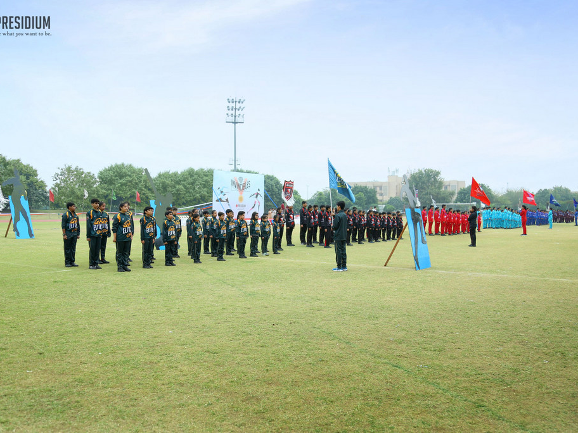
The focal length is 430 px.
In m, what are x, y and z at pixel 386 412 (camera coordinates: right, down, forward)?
(0.78, 1.58, 3.45)

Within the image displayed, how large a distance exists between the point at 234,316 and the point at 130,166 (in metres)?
71.1

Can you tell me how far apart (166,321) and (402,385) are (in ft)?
11.6

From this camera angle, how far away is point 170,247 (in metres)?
12.7

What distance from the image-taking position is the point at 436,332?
5.64m

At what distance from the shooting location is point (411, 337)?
5.42 m

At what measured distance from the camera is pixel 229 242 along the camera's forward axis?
51.9 ft

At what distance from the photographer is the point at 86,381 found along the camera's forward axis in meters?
3.99

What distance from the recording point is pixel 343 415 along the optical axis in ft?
11.2

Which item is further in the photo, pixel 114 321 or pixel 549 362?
pixel 114 321

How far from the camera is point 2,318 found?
6.19 meters

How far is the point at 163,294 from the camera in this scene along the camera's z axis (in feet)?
26.4

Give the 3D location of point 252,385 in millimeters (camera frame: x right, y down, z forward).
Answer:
(-337, 1563, 3946)

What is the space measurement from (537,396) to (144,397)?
343 centimetres

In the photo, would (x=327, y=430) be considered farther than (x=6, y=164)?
No

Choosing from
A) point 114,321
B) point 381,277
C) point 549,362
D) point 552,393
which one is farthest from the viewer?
point 381,277

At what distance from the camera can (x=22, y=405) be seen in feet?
11.5

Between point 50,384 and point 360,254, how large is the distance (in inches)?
499

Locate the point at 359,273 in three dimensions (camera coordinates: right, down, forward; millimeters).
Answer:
(1762, 1434, 10672)

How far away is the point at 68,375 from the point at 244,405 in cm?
188

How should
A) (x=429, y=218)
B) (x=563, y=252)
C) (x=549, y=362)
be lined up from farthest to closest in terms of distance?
(x=429, y=218), (x=563, y=252), (x=549, y=362)

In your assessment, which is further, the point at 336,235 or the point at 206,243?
the point at 206,243

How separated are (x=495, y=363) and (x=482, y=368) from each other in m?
0.27
